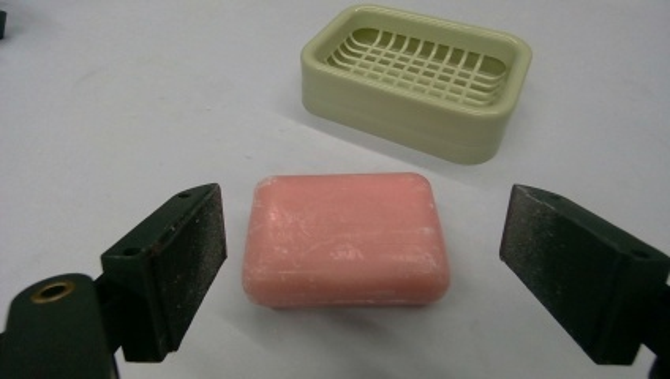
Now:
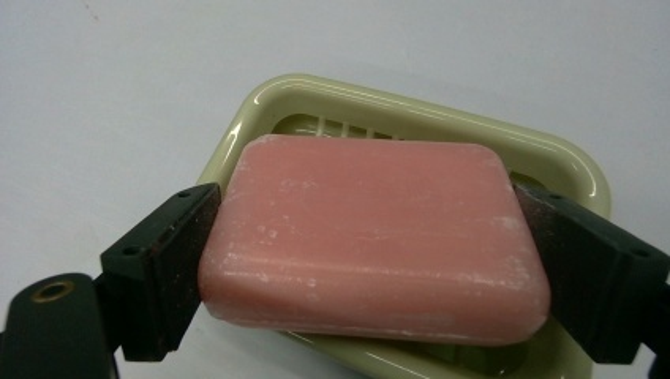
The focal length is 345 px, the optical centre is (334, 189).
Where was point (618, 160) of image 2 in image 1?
[549, 76]
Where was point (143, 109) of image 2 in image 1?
[261, 34]
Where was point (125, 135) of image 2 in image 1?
[250, 44]
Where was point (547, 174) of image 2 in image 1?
[503, 52]
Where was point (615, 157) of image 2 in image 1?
[547, 75]
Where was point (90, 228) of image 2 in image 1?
[226, 80]
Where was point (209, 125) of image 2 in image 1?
[304, 44]
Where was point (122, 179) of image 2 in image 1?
[247, 61]
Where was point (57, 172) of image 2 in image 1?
[205, 56]
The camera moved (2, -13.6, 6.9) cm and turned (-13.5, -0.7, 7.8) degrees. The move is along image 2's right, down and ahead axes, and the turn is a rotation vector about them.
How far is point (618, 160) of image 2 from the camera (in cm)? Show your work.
Match in image 1: (549, 76)
Lens distortion: small
With the camera's turn undone = (549, 76) rotated by (13.5, 0.7, -7.8) degrees = (557, -59)
Disparity in y = -59 − 160 = -219 px
Pixels from centre = -59 − 189 = -248 px
Depth = (focal length × move down − pixels from centre × move ahead) / disparity = (345 × (-13.6) − (-248) × 6.9) / (-219) = (-4692 − (-1711.2)) / (-219) = -2980.8 / (-219) = 13.6 cm
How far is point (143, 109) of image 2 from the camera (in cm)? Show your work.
Match in image 1: (261, 34)
Lens distortion: small
With the camera's turn undone = (261, 34) rotated by (13.5, 0.7, -7.8) degrees = (226, -63)
Disparity in y = -63 − 109 = -172 px
Pixels from centre = -63 − 189 = -252 px
Depth = (focal length × move down − pixels from centre × move ahead) / disparity = (345 × (-13.6) − (-252) × 6.9) / (-172) = (-4692 − (-1738.8)) / (-172) = -2953.2 / (-172) = 17.2 cm
